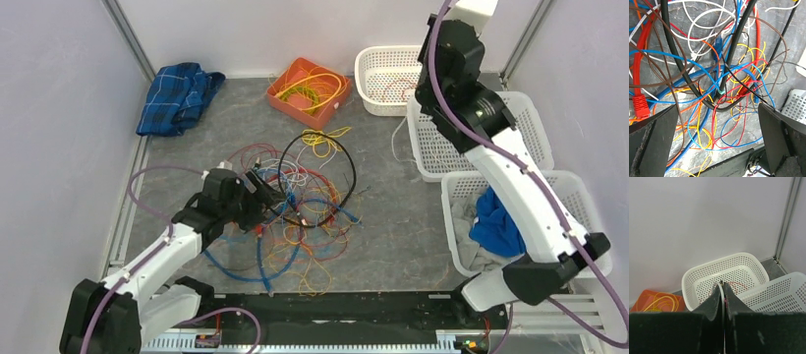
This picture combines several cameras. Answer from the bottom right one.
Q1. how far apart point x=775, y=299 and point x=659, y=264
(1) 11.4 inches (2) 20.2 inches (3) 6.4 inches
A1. 2

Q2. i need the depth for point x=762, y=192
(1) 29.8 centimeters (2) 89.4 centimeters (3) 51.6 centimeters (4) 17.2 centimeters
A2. 3

